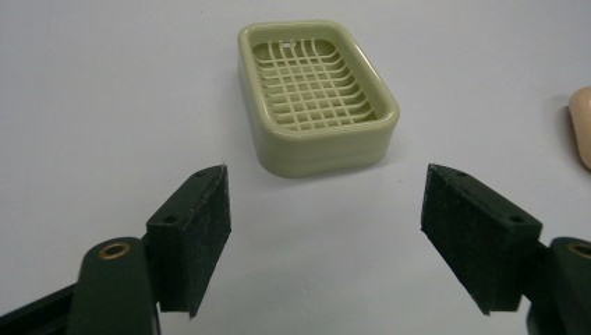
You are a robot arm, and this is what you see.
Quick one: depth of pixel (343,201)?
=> 17.6 centimeters
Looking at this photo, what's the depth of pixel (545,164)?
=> 20.6 centimeters
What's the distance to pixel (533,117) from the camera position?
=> 23.5 centimeters
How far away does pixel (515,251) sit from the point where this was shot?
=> 6.7 centimeters
